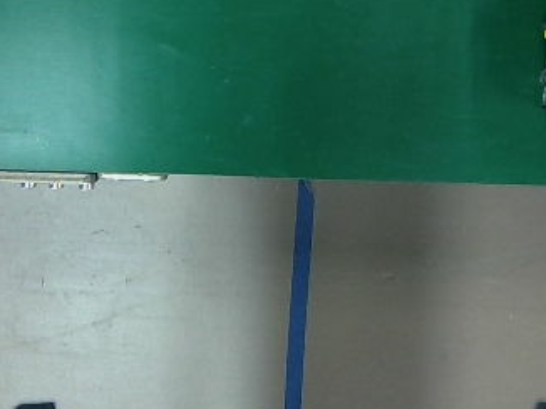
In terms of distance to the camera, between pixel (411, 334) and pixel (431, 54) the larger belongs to pixel (411, 334).
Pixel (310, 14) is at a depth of 36.5 cm.
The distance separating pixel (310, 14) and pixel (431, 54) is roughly 6.1 cm.
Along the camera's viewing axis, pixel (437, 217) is 45.8 cm out.
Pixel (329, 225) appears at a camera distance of 45.6 cm.
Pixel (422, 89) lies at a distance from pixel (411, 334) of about 16.4 cm.
